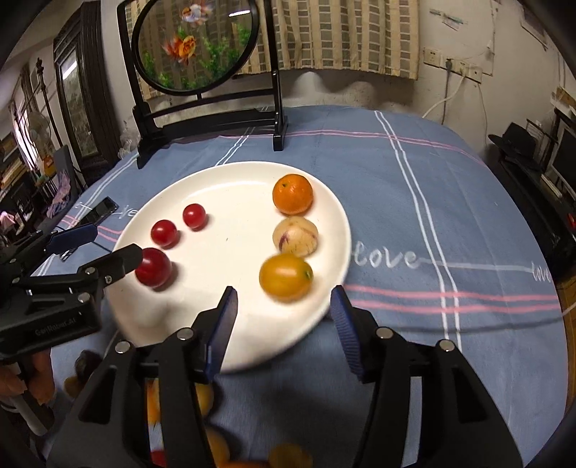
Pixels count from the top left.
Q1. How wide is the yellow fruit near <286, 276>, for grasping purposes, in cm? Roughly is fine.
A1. 4 centimetres

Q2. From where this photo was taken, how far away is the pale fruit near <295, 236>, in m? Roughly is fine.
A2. 0.19 metres

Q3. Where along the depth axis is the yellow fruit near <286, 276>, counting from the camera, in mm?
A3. 157 millimetres

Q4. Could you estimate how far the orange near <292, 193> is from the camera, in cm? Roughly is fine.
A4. 22 centimetres

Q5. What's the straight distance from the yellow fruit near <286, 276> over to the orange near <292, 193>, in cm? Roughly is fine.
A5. 10 centimetres

